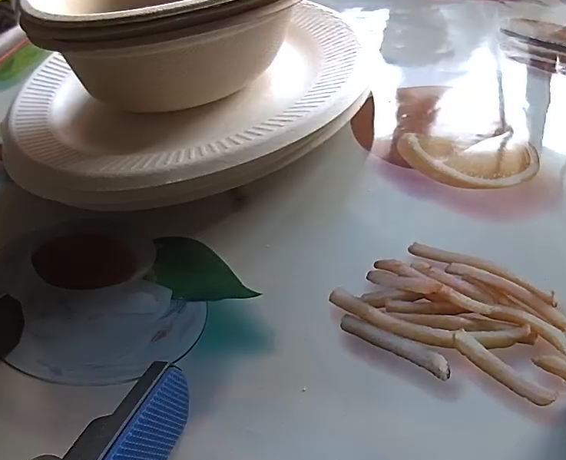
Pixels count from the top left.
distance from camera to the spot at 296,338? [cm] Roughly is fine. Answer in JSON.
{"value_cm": 13}

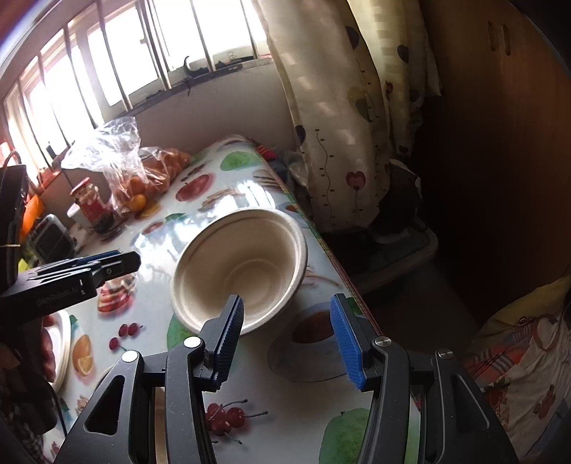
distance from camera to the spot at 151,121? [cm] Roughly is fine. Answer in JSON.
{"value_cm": 49}

